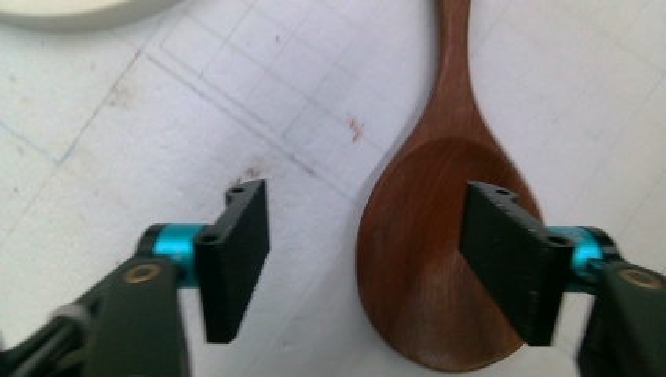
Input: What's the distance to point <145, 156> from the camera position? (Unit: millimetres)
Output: Maybe 151 mm.
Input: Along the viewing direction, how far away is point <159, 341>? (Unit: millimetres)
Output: 51 mm.
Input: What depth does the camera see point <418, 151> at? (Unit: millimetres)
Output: Looks like 131 mm.
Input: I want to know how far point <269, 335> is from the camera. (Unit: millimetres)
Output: 147 mm or so.
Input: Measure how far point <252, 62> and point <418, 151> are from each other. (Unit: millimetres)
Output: My estimate is 83 mm.
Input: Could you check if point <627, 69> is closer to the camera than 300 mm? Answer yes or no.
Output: yes
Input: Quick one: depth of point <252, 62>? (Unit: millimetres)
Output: Somewhere near 151 mm.
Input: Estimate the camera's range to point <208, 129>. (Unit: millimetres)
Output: It's 151 mm away.
